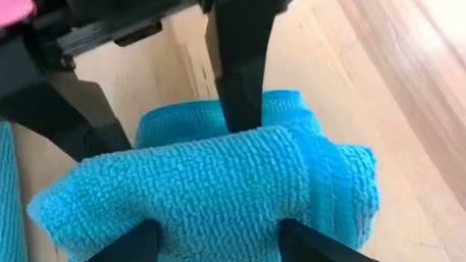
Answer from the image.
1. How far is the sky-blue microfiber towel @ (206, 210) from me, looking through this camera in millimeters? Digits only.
104
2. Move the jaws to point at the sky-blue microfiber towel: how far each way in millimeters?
7 to the left and 9 up
